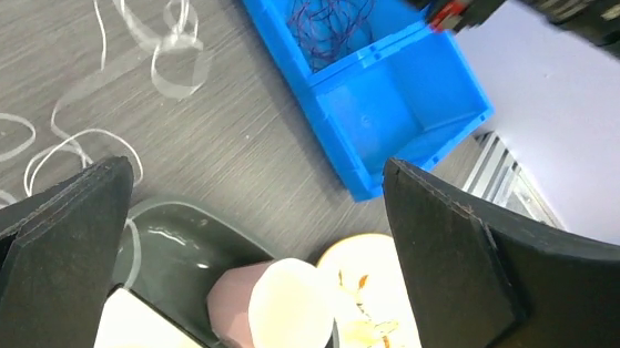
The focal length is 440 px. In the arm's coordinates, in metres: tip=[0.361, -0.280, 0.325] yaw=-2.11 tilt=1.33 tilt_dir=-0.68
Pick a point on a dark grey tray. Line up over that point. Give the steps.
Dark grey tray: pixel (192, 246)
Going straight down, the gripper lands at: (93, 251)
Gap right in the image ≈ 0.093 m
Gap up in the image ≈ 0.009 m
Image right, in the arm's axes = (cos(yaw), sin(yaw)) = (cos(-2.11), sin(-2.11)) = (-0.513, -0.858)
Image up, in the arm's axes = (-sin(yaw), cos(yaw)) = (0.858, -0.513)
Move = gap right * image right + gap up * image up = 0.093 * (-0.513, -0.858) + 0.009 * (0.858, -0.513) = (-0.040, -0.084) m
Target = tip + move = (0.361, -0.280) + (-0.040, -0.084) = (0.321, -0.364) m
Distance to move = sqrt((-0.040)^2 + (-0.084)^2) = 0.093 m
Lined up to begin with (within 0.02 m)? 0.093 >= 0.02, so no
